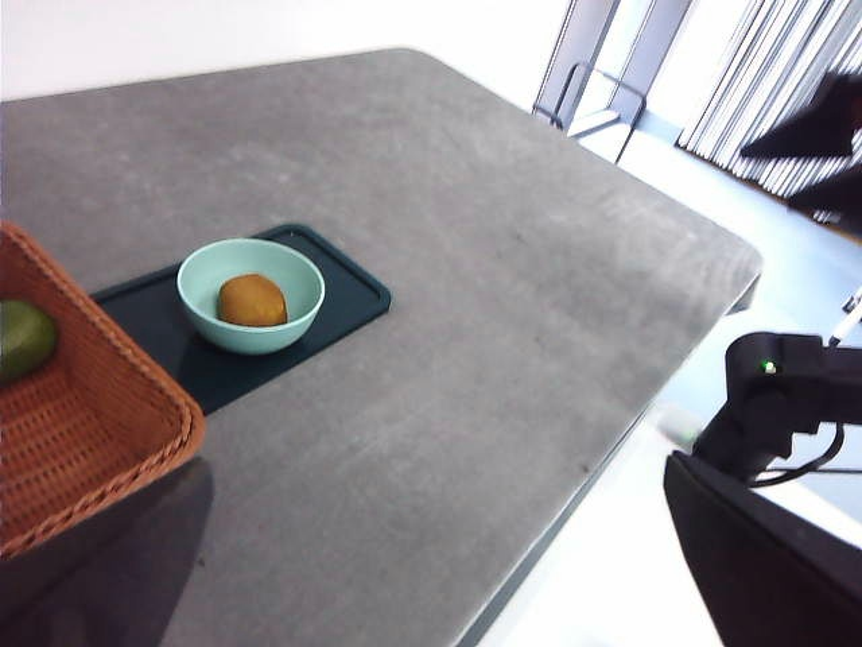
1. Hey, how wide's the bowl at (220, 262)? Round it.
Around 12 centimeters.
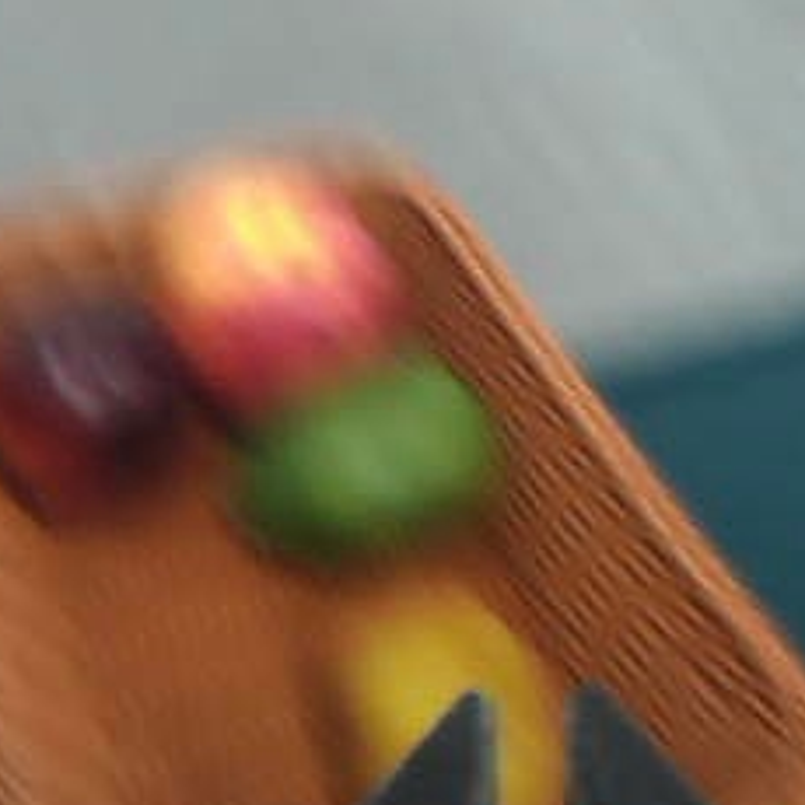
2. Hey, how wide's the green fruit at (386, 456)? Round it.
Around 5 centimeters.
